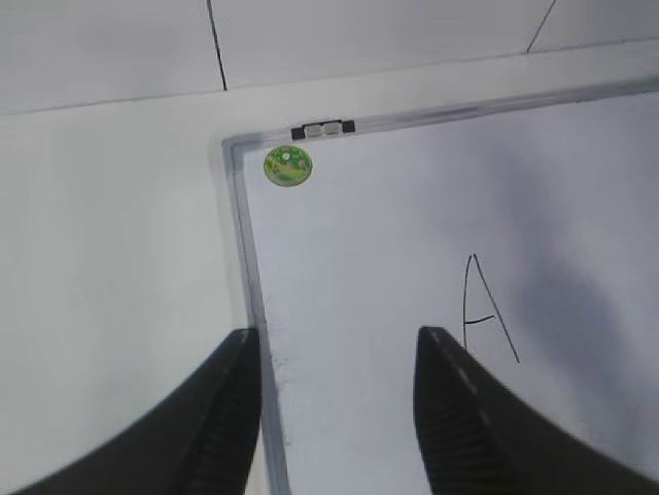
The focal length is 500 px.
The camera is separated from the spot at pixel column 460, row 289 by 52.6 cm.
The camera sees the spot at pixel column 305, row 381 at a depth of 48.1 cm.
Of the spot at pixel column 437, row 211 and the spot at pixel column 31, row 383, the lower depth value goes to the spot at pixel column 31, row 383.
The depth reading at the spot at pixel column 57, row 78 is 55.7 cm.
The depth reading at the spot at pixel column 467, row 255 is 54.3 cm.
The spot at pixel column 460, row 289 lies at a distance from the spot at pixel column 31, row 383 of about 42.3 cm.
